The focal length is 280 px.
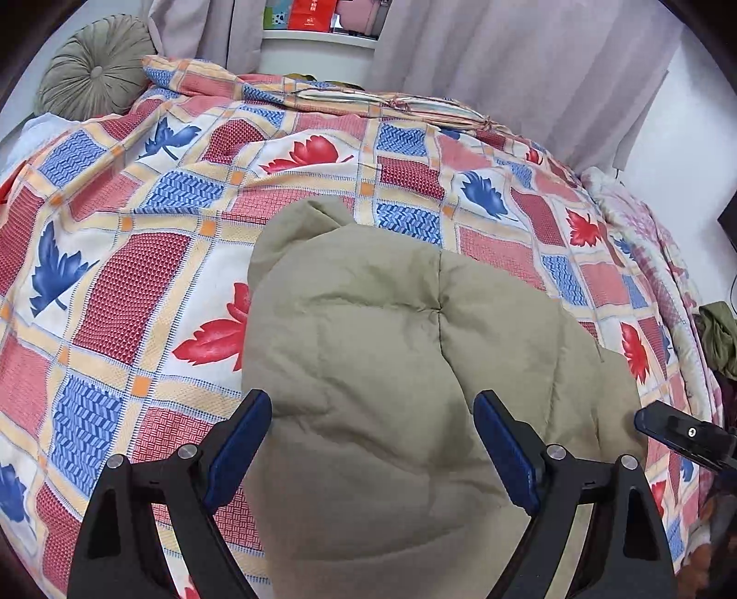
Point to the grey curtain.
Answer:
(506,55)

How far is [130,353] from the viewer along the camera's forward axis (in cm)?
17.9

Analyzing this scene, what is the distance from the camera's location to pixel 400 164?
37.7 centimetres

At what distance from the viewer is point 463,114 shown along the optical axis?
0.550m

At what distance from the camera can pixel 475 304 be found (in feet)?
0.491

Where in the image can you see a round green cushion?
[94,66]

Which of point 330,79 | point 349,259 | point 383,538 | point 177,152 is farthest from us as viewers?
point 330,79

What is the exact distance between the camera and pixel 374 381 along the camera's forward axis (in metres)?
0.124

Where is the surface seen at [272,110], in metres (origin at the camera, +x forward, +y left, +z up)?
(0.412, 0.186, 0.384)

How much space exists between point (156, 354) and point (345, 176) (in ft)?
0.985

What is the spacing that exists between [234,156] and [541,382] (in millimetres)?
404

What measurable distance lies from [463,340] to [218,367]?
19.1cm

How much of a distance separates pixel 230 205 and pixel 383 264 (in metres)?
0.235

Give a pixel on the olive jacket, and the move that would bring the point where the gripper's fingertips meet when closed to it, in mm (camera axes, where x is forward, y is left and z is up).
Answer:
(392, 368), offset (-2, -10, 10)

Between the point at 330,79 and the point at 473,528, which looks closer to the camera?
the point at 473,528

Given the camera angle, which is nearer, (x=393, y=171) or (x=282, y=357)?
(x=282, y=357)

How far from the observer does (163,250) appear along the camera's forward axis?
0.234 metres

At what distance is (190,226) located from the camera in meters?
0.254

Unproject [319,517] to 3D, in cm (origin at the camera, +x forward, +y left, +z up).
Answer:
(9.8, 2.2, -8.5)

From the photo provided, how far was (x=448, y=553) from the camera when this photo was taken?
0.090 m
